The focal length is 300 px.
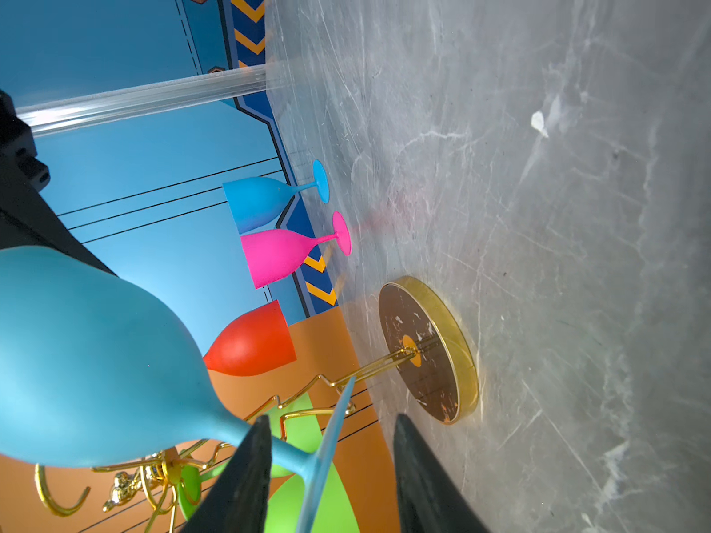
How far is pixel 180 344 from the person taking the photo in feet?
0.418

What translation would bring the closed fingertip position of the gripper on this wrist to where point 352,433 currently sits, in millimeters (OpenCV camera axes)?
(-2, 321, 626)

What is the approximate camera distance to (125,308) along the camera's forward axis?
0.384 ft

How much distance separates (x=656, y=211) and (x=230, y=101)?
2.822ft

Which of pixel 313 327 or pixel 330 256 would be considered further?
pixel 313 327

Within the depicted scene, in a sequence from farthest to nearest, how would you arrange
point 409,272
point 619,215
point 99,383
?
point 409,272
point 619,215
point 99,383

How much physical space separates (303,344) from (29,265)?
637mm

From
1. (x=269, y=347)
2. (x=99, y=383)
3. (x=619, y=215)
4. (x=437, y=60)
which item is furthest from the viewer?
(x=269, y=347)

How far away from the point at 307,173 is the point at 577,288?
525 millimetres

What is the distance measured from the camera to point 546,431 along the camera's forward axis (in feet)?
0.760

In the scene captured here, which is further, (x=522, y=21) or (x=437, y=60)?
(x=437, y=60)

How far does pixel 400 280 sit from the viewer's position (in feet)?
1.134

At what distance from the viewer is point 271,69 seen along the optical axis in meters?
0.620

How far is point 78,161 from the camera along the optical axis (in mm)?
636

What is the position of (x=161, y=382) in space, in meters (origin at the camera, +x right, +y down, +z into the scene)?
(-0.078, 0.044, 0.116)

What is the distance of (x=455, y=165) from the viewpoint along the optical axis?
227 mm

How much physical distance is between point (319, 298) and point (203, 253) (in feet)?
0.971

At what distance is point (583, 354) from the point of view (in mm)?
186

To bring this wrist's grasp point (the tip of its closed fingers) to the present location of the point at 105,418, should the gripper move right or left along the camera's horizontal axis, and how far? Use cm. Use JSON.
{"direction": "left", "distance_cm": 8.5}

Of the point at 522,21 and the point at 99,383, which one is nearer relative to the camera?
the point at 99,383

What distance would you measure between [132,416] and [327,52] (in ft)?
1.284

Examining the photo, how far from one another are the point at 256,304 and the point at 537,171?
64.4 cm

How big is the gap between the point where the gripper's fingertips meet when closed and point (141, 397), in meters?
0.077

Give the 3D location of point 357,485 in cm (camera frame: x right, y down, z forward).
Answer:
(0.0, 47.7, 70.7)

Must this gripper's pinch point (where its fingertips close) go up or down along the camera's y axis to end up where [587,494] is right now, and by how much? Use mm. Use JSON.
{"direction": "down", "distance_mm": 93}

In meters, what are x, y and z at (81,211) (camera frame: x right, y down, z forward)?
(-0.620, -0.117, 0.624)

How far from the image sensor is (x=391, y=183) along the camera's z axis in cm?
31.8
